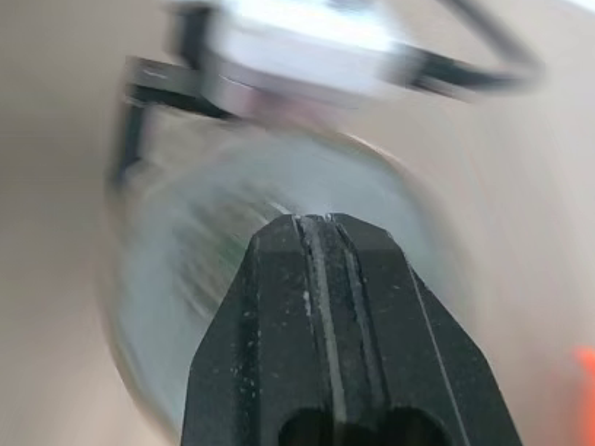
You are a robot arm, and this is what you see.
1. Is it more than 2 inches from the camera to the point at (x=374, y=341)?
yes
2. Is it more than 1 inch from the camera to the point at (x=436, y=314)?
yes
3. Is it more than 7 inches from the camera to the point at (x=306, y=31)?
no
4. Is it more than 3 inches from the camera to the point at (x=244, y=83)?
yes
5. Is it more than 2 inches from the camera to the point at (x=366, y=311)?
yes
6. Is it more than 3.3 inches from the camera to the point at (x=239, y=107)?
yes
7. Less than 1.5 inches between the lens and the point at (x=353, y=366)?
no
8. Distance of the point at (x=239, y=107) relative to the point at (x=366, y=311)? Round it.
roughly 3 inches
